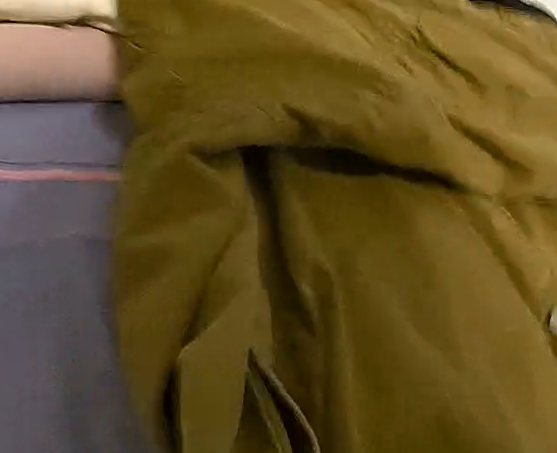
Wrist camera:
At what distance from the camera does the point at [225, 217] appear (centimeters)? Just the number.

16

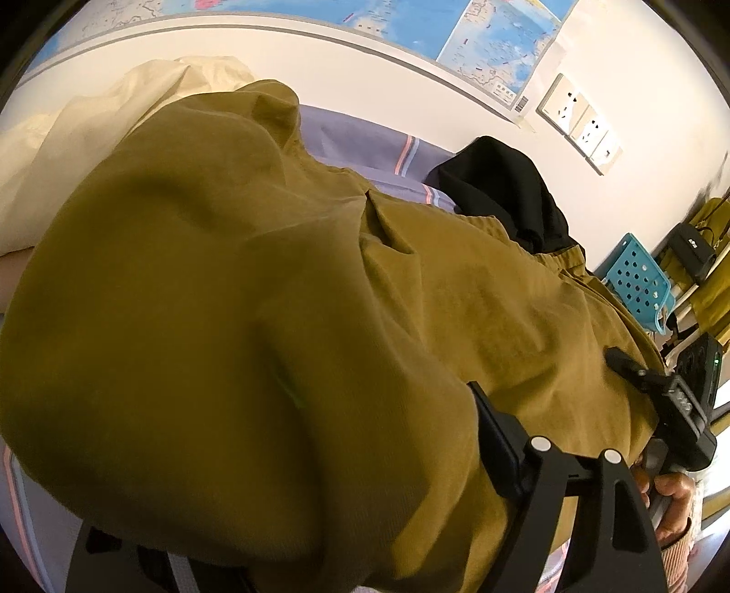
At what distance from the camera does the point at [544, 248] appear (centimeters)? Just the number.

30

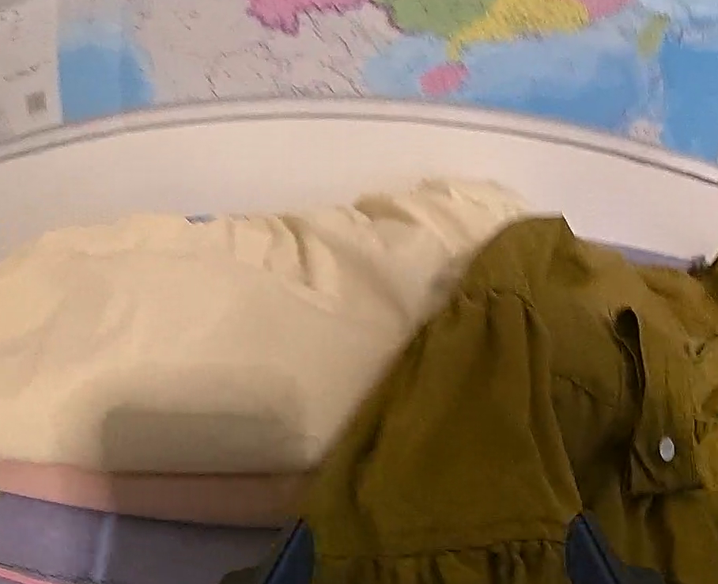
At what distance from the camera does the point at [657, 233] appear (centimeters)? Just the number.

42

